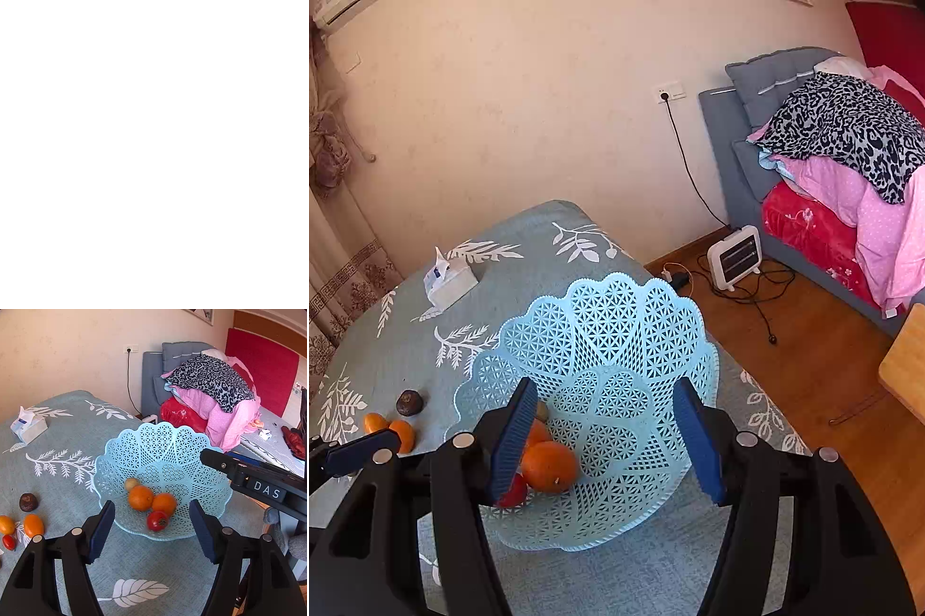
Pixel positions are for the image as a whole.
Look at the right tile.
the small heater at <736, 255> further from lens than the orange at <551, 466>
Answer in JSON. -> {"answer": true}
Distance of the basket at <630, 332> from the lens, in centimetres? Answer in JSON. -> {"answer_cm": 25}
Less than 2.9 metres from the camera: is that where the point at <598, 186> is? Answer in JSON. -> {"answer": true}
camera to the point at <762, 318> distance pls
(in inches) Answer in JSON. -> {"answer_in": 46}
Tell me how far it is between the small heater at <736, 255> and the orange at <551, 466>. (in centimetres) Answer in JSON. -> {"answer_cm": 133}
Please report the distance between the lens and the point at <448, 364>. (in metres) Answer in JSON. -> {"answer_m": 0.35}
